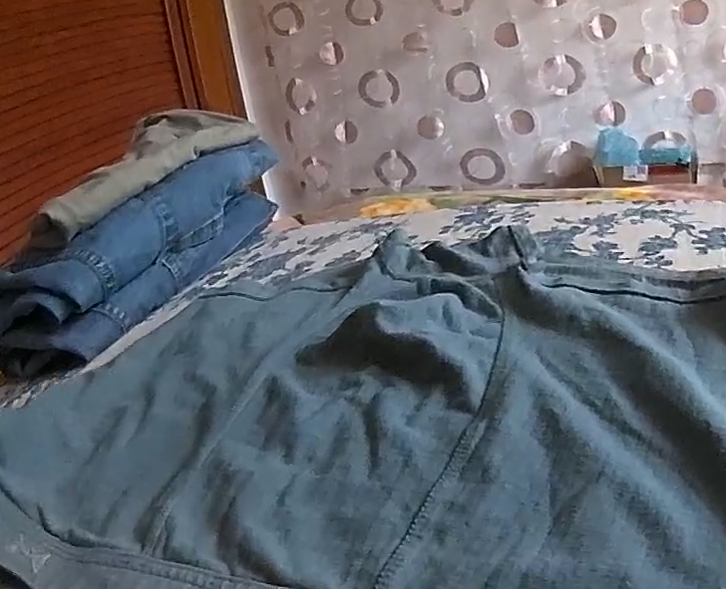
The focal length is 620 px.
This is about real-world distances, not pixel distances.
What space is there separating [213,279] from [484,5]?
5.659 feet

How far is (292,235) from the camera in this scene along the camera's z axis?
0.57m

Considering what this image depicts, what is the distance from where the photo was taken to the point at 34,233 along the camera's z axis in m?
0.45

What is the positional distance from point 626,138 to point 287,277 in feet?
5.55

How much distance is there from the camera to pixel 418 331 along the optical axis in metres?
0.29

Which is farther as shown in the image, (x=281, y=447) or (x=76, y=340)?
(x=76, y=340)

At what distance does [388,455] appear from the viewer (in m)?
0.23

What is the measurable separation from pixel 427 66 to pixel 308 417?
1979 mm

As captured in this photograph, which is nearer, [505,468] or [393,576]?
[393,576]

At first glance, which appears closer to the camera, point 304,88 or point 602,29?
point 602,29

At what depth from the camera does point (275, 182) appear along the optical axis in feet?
8.04

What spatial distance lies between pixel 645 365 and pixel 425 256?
189mm

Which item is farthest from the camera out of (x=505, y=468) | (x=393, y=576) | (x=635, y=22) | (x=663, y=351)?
(x=635, y=22)

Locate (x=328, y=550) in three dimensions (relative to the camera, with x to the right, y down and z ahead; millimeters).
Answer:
(-13, 80, 187)

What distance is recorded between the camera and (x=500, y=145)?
2054 millimetres

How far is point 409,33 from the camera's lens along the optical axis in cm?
202.0

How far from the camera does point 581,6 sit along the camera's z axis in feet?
5.79

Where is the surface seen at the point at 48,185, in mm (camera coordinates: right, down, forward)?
(-570, -223, 1015)

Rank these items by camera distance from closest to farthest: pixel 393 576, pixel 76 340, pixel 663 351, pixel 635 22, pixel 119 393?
1. pixel 393 576
2. pixel 663 351
3. pixel 119 393
4. pixel 76 340
5. pixel 635 22

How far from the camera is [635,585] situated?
142 millimetres

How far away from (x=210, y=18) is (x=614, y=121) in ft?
4.79

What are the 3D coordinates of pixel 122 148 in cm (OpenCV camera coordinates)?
(-49.4, -31.2, 118.3)

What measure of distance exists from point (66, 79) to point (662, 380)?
1.17 m
